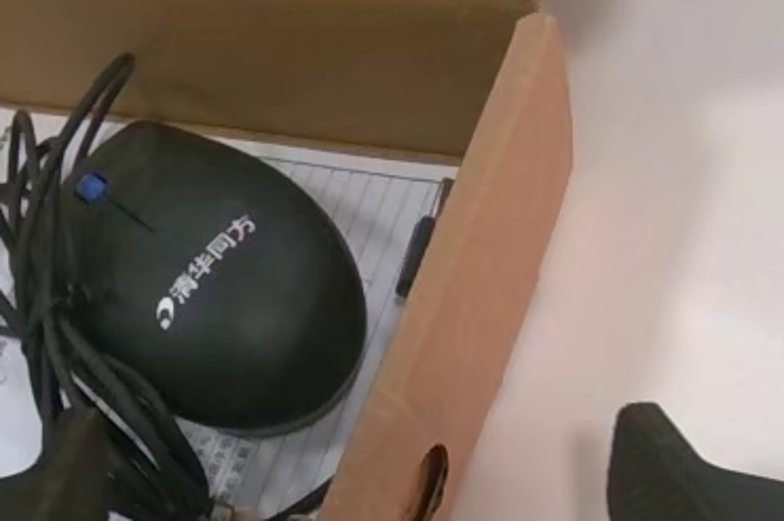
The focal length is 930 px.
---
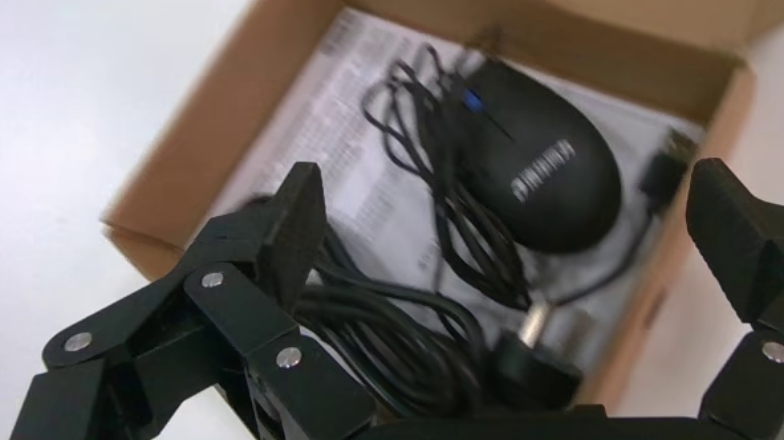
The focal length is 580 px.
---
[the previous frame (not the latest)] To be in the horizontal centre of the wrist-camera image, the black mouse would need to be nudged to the right.
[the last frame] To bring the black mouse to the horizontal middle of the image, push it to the left.
